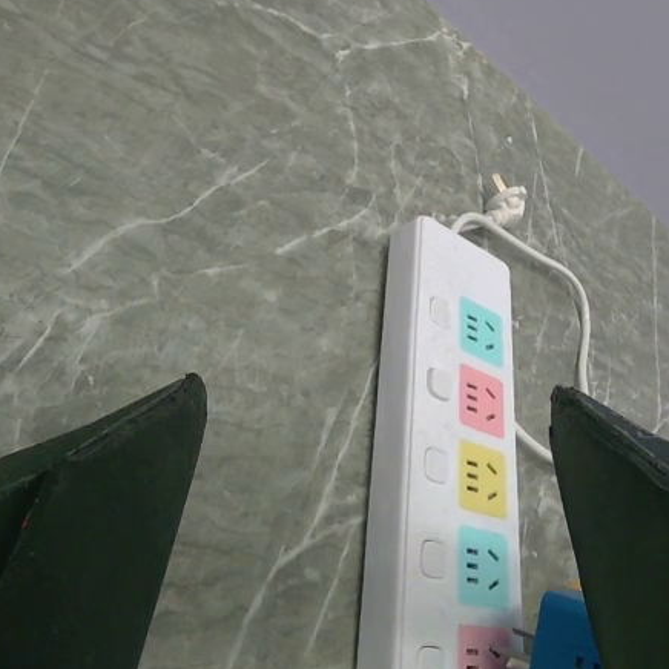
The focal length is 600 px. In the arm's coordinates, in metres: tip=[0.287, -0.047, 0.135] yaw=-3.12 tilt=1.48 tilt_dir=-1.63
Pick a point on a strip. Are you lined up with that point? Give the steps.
Strip: at (441, 459)
Going straight down, the gripper lands at: (169, 499)
Offset right in the image ≈ 0.112 m
Offset up in the image ≈ 0.034 m
Image right, in the arm's axes = (cos(yaw), sin(yaw)) = (cos(-3.12), sin(-3.12)) = (-1.000, -0.022)
Image up, in the arm's axes = (-sin(yaw), cos(yaw)) = (0.022, -1.000)
Move = offset right × image right + offset up × image up = 0.112 × (-1.000, -0.022) + 0.034 × (0.022, -1.000) = (-0.111, -0.036) m
New position = tip + move = (0.287, -0.047) + (-0.111, -0.036) = (0.176, -0.083) m
Distance to move = √((-0.111)² + (-0.036)²) = 0.117 m
Lined up (within 0.02 m)? 0.117 ≥ 0.02, so no
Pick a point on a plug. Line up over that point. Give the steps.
Plug: at (563, 646)
Going straight down, the gripper lands at: (169, 499)
Offset right in the image ≈ 0.131 m
Offset up in the image ≈ -0.047 m
Image right, in the arm's axes = (cos(yaw), sin(yaw)) = (cos(-3.12), sin(-3.12)) = (-1.000, -0.022)
Image up, in the arm's axes = (-sin(yaw), cos(yaw)) = (0.022, -1.000)
Move = offset right × image right + offset up × image up = 0.131 × (-1.000, -0.022) + (-0.047) × (0.022, -1.000) = (-0.132, 0.044) m
New position = tip + move = (0.287, -0.047) + (-0.132, 0.044) = (0.155, -0.003) m
Distance to move = √((-0.132)² + 0.044²) = 0.139 m
Lined up to begin with (within 0.02 m)? 0.139 ≥ 0.02, so no
